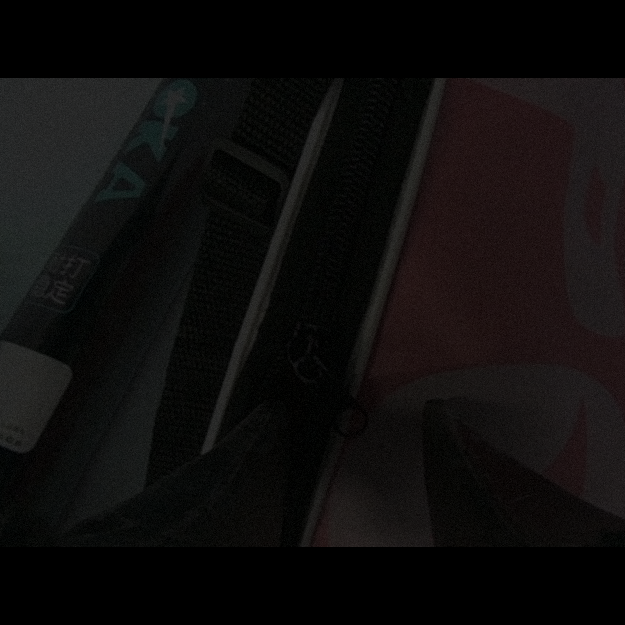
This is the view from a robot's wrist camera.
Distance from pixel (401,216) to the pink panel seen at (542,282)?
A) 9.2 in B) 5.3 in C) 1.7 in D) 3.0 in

C

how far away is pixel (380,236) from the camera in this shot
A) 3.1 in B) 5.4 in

B

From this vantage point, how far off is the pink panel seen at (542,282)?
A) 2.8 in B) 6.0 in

B

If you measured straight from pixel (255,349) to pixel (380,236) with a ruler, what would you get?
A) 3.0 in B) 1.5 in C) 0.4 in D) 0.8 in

B

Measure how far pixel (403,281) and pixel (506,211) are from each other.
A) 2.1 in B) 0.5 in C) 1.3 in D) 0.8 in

C

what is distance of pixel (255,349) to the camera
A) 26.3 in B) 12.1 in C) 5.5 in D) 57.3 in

C

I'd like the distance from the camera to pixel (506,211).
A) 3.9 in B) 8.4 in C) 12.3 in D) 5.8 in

D

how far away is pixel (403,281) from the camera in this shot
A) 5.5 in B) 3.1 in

A

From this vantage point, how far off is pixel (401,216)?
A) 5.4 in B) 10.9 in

A

